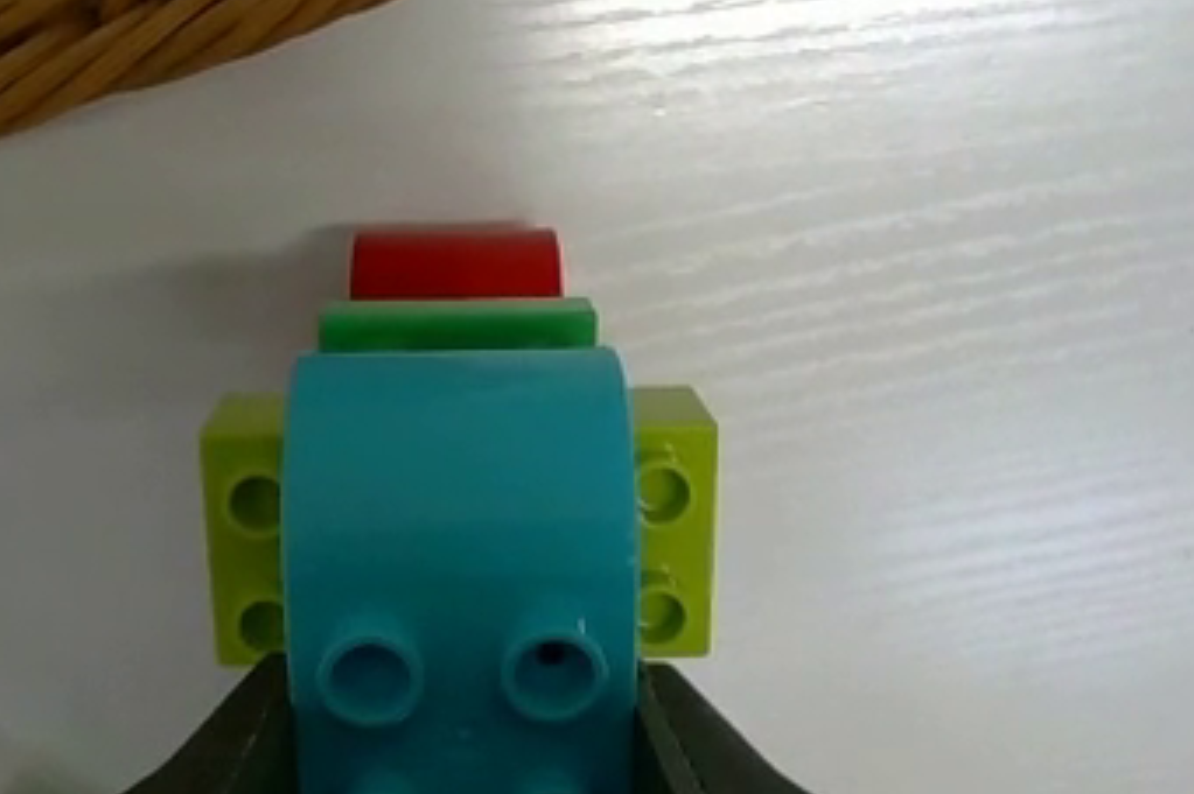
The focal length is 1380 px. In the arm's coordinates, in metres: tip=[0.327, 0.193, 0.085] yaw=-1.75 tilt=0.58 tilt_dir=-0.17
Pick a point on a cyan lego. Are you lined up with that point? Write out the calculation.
Cyan lego: at (460, 484)
Where the gripper would land: (465, 685)
Offset right in the picture ≈ 0.000 m
Offset up in the picture ≈ 0.027 m
Picture right, in the arm's axes = (cos(yaw), sin(yaw)) = (cos(-1.75), sin(-1.75)) = (-0.178, -0.984)
Picture up, in the arm's axes = (-sin(yaw), cos(yaw)) = (0.984, -0.178)
Move = offset right × picture right + offset up × picture up = 0.000 × (-0.178, -0.984) + 0.027 × (0.984, -0.178) = (0.027, -0.005) m
Target = tip + move = (0.327, 0.193) + (0.027, -0.005) = (0.354, 0.188) m
Distance to move = √(0.027² + (-0.005)²) = 0.027 m
Lined up (within 0.02 m)? 0.027 ≥ 0.02, so no
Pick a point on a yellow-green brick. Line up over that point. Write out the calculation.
Yellow-green brick: at (670, 424)
Where the gripper would land: (465, 685)
Offset right in the picture ≈ 0.024 m
Offset up in the picture ≈ 0.026 m
Picture right, in the arm's axes = (cos(yaw), sin(yaw)) = (cos(-1.75), sin(-1.75)) = (-0.178, -0.984)
Picture up, in the arm's axes = (-sin(yaw), cos(yaw)) = (0.984, -0.178)
Move = offset right × picture right + offset up × picture up = 0.024 × (-0.178, -0.984) + 0.026 × (0.984, -0.178) = (0.021, -0.028) m
Target = tip + move = (0.327, 0.193) + (0.021, -0.028) = (0.348, 0.165) m
Distance to move = √(0.021² + (-0.028)²) = 0.035 m
Already lined up (within 0.02 m)? 0.035 ≥ 0.02, so no
